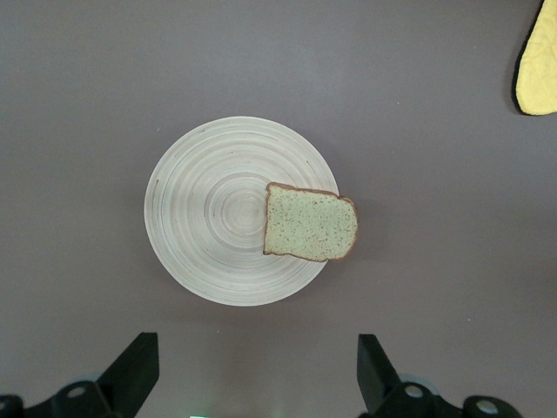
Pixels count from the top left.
Q1. 90cm — is point 332,337 closer than that to the camera? Return a boolean.
A1. True

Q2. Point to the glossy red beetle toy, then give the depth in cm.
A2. No glossy red beetle toy in this image

Q3. Where in the image can you see the plate?
A3. 204,217

Q4. Give a pixel on the mitt, and its distance along the optical axis in cm.
A4. 539,62, 50.0cm

